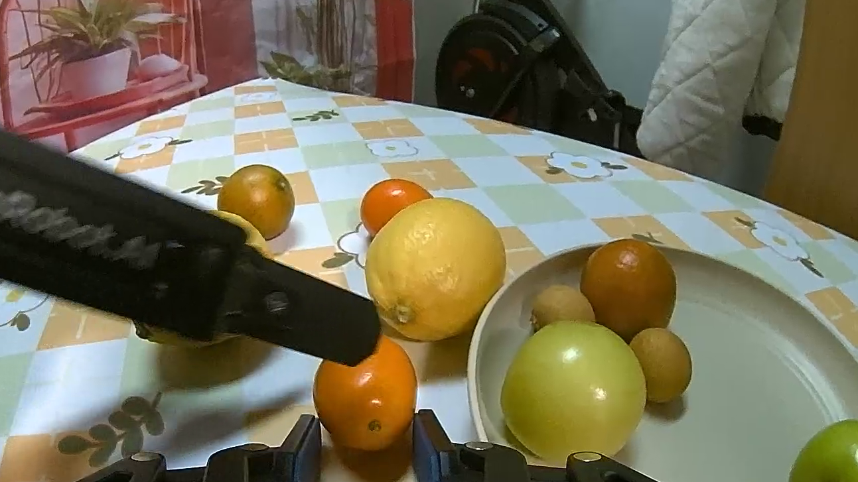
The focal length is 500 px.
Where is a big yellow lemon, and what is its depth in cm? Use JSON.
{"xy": [434, 267], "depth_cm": 18.3}
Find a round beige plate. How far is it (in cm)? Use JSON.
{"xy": [775, 350], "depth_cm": 18.3}
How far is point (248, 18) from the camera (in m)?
0.874
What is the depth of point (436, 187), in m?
0.335
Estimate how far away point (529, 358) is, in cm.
14.9
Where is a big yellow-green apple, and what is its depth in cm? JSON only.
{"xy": [572, 390], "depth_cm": 13.5}
